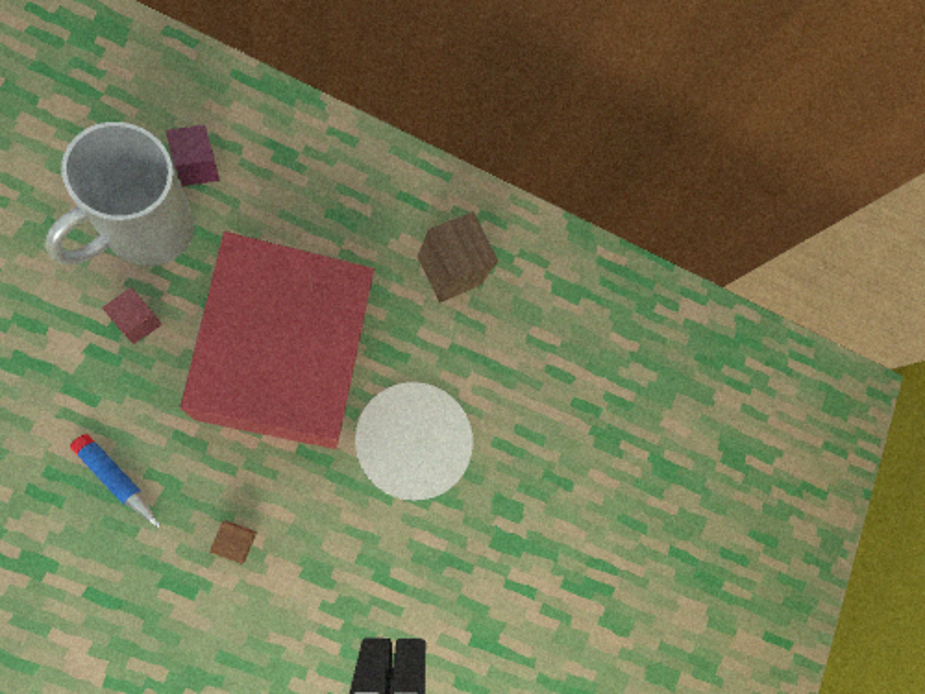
How far must the end effector travel sideways and vertically to aim directly at the block at (456, 256)? Round it. Reply in plain English.
=> Shift 3cm right and 15cm up.
How much should the claw move across and up or down to aim at the box at (278, 341)? Round it. Reply in plain English.
=> It needs 10cm left and 9cm up.
from the fingertips, is the cube at (132, 315) under 90cm away
Return a boolean.
=> true
Would you say the marker is left or right of the gripper? Reply in plain English.
=> It's left for the marker.
Forward distance along the tool axis, fingertips to the box at (278, 341)? Round it. Reply in plain English.
=> Around 29cm to go.
Distance and direction, both horizontal and vertical, from the gripper's aim to point (356, 345)? Round it. Reply in plain English.
=> Move the gripper 5cm left and 8cm up.
Does aligning the hand with the block at (234, 541) involve moving right? Return a boolean.
=> false
How far is it, along the gripper's heading, from the fingertips to the coaster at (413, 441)? Round it. Reply in plain English.
=> 35cm more.
